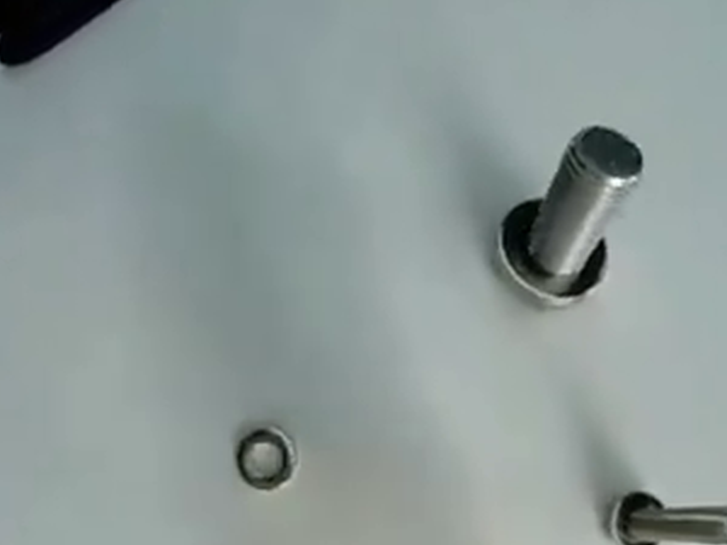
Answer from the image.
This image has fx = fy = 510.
depth of point (x=144, y=129) (inches) ... 8.8
point (x=565, y=335) vs the small bolt near (x=679, y=524) nearer ... small bolt near (x=679, y=524)
line length point (x=633, y=255) to the small bolt near (x=679, y=524) (inches) ... 4.1
